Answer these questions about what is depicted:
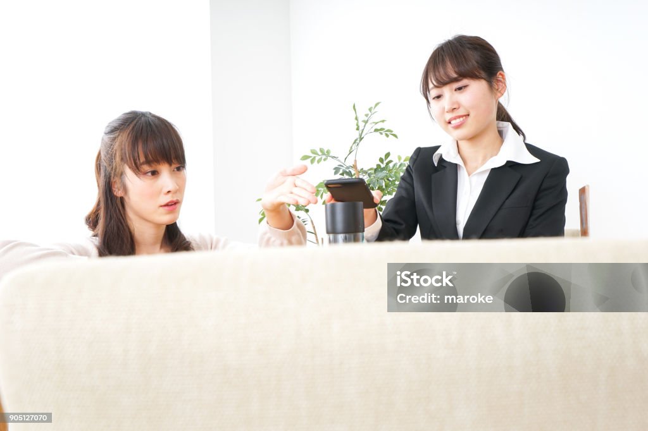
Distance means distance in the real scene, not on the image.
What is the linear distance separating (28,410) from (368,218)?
3.61 ft

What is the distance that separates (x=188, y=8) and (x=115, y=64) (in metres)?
0.77

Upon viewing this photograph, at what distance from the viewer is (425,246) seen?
1.02 ft

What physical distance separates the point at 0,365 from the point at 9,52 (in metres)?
3.17

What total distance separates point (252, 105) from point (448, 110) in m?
2.82

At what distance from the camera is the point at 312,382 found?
310 millimetres

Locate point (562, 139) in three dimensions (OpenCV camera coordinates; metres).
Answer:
(1.46, -0.46, 3.28)

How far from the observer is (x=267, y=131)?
4406 millimetres

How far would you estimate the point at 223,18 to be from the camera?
403 centimetres

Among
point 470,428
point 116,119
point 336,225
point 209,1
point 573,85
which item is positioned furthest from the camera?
point 209,1

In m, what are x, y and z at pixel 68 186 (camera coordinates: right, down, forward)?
(-1.50, -0.17, 3.15)

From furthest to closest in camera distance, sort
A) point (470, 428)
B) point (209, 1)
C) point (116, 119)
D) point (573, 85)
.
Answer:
1. point (209, 1)
2. point (573, 85)
3. point (116, 119)
4. point (470, 428)

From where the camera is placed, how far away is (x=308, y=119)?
14.8 feet

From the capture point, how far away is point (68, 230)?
10.3ft

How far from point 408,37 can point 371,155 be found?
907mm

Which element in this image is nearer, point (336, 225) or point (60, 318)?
point (60, 318)

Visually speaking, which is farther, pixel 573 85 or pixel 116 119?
pixel 573 85

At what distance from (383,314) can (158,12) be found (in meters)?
3.87

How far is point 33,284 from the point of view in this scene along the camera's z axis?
318 mm

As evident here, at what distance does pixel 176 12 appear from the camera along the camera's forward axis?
150 inches

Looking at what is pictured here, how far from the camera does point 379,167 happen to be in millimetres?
3035

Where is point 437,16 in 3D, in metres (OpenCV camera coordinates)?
(0.80, -1.41, 3.80)

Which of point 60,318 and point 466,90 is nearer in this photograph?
point 60,318
